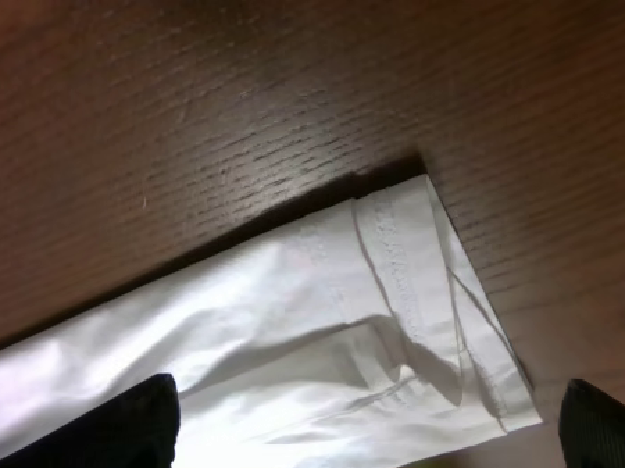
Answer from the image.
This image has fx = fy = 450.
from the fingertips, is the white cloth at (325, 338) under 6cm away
no
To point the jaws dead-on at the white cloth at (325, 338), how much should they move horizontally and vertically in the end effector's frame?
1.9cm left and 4.4cm down
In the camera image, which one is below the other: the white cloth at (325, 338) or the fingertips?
the fingertips
